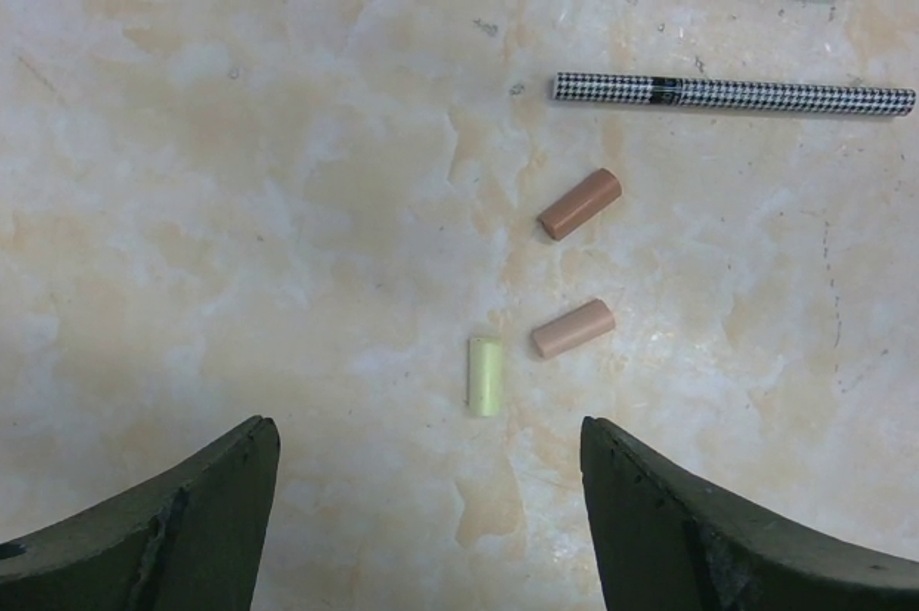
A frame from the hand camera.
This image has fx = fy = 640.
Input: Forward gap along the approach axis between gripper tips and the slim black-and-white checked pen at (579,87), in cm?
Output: 14.3 cm forward.
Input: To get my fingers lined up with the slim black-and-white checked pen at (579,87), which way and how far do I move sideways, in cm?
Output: 5.6 cm right, approximately.
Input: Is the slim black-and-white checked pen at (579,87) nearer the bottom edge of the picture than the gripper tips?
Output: No.
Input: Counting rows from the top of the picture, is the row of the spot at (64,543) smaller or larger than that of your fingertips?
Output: The row number is larger for the spot at (64,543).
